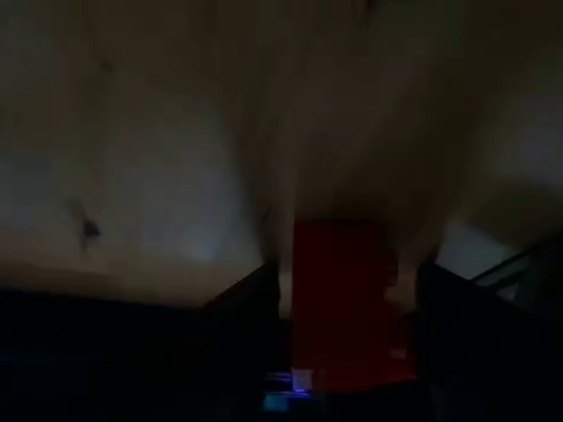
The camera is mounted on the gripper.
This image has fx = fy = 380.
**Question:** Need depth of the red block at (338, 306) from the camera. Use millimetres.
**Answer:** 79 millimetres

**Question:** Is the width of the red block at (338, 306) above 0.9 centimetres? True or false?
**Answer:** true

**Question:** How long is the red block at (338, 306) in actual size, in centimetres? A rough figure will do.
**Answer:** 4 centimetres

